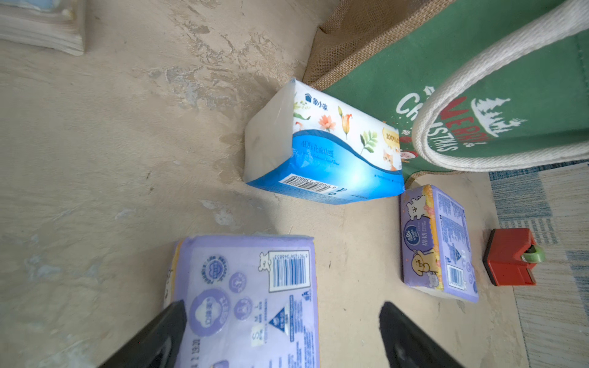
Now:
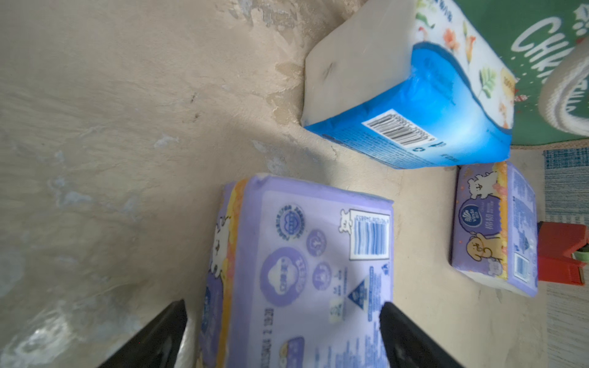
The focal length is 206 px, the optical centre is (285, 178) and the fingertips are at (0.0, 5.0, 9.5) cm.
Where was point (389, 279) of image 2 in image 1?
[311, 304]
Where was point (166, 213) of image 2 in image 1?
[124, 272]
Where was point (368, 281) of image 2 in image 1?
[288, 308]
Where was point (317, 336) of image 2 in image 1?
[241, 358]
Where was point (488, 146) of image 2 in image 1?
[382, 186]
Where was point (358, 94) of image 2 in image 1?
[271, 162]
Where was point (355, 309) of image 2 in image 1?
[276, 332]
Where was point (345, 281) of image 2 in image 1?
[266, 310]
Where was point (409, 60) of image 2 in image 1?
[290, 145]
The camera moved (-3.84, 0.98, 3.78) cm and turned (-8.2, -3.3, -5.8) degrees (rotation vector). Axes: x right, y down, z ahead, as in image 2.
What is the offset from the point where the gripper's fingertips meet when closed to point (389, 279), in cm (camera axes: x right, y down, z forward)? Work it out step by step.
In image 1: (311, 304)
Lens distortion: small
With the camera's turn undone = (311, 304) rotated by (8.2, 3.3, 5.8) degrees = (310, 270)
Shift in x = 310 - 389 = -79 px
Pixels from centre = 310 - 285 = 25 px
Depth = (focal length * move right - pixels from centre * move ahead) / shift = (206 * (-3.84) - 25 * 3.78) / (-79) = (-791.04 - 94.5) / (-79) = -885.54 / (-79) = 11.2 cm
Right of the camera: about 5.7 cm
Down from the camera: about 5.1 cm
From the fingertips = (right, down, depth) - fingertips = (5.7, 5.1, 11.2) - (0.0, 5.0, 9.5) = (5.7, 0.1, 1.7) cm
If I closed now, would that point be between the fingertips? no
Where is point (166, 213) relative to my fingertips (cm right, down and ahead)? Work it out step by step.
In image 1: (124, 272)
Lens distortion: small
With the camera's turn undone = (124, 272) rotated by (8.2, 3.3, 5.8) degrees = (143, 221)
Shift in x = 143 - 166 = -23 px
Pixels from centre = 143 - 285 = -142 px
Depth = (focal length * move right - pixels from centre * move ahead) / shift = (206 * (-3.84) - (-142) * 3.78) / (-23) = (-791.04 - (-536.76)) / (-23) = -254.28 / (-23) = 11.1 cm
Right of the camera: about -6.4 cm
Down from the camera: about 1.7 cm
From the fingertips = (right, down, depth) - fingertips = (-6.4, 1.7, 11.1) - (0.0, 5.0, 9.5) = (-6.4, -3.3, 1.6) cm
If I closed now, would that point be between the fingertips? no
